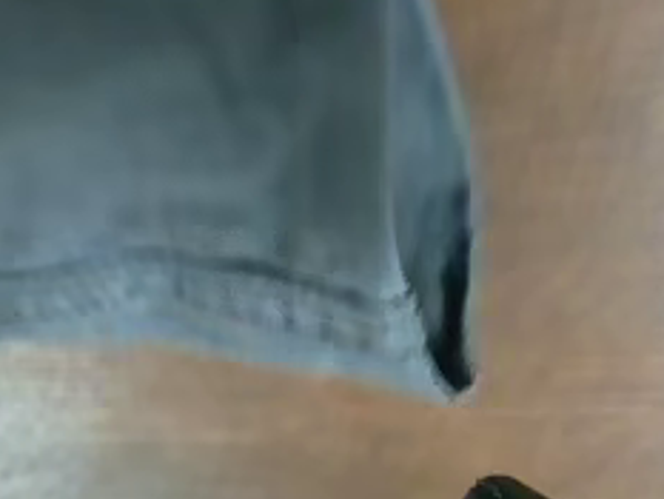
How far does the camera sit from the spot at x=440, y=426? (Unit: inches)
7.4 in
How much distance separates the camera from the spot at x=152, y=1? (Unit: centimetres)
14.8 cm
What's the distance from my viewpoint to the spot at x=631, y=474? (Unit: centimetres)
18.6 cm
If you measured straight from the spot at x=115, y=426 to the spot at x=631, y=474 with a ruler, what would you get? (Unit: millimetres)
101 mm
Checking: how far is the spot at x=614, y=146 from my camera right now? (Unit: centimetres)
15.7 cm
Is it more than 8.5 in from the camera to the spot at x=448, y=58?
no
